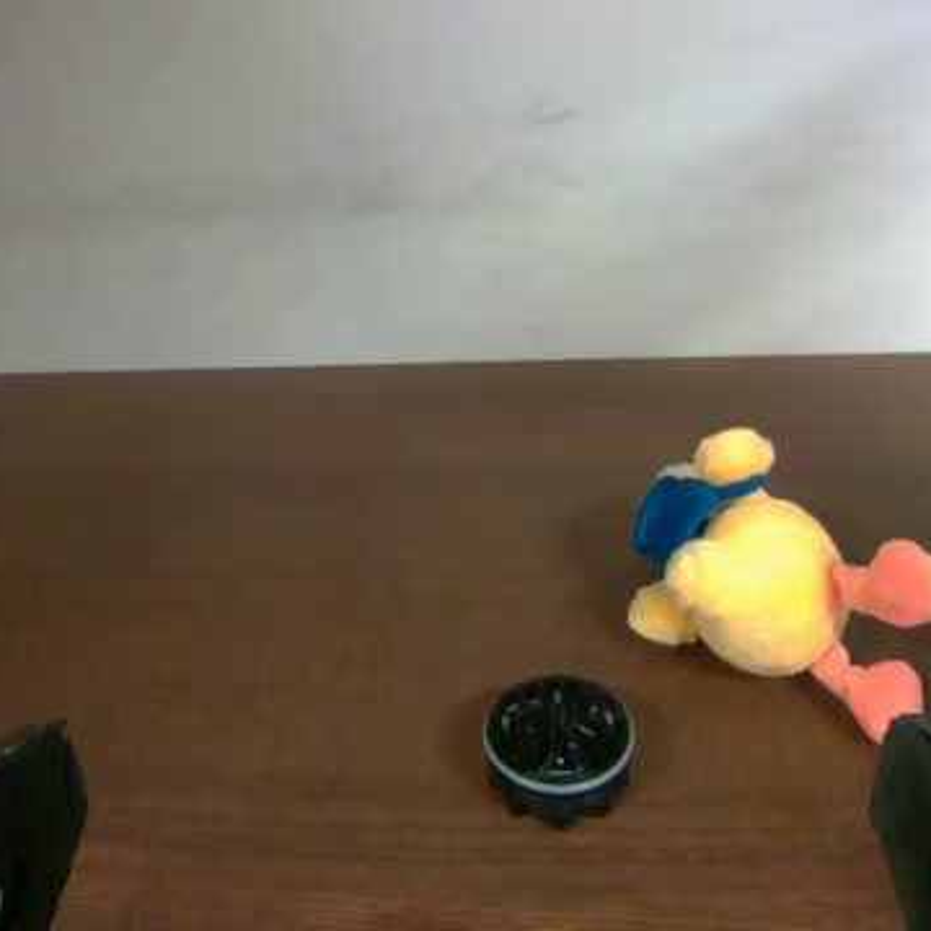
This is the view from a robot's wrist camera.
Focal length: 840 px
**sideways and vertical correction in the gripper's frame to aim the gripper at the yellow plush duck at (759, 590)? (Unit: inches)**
Right: 3.9 inches / down: 4.0 inches.

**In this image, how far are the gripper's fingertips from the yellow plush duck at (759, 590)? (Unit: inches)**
About 9.2 inches.

